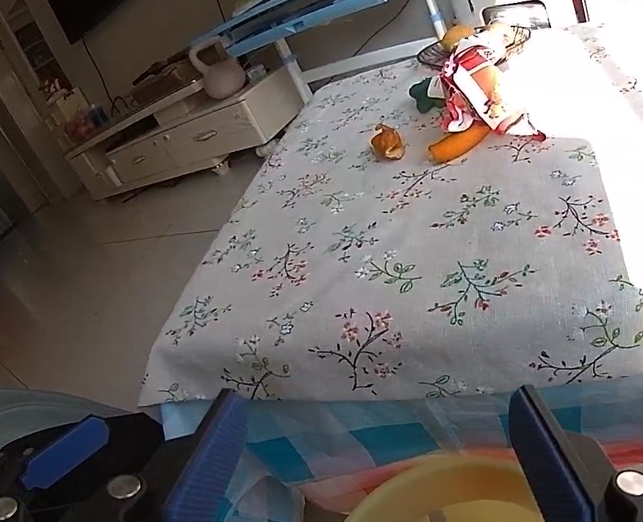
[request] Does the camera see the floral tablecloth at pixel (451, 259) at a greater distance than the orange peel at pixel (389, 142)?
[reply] Nope.
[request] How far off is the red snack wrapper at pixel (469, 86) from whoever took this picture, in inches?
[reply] 13.2 in.
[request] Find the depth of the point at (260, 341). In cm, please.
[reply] 27.4 cm.
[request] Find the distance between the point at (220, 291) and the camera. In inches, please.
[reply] 13.3 in.
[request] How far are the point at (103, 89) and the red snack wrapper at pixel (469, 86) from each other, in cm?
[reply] 278.5 cm.
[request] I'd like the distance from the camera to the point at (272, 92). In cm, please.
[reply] 164.5 cm.
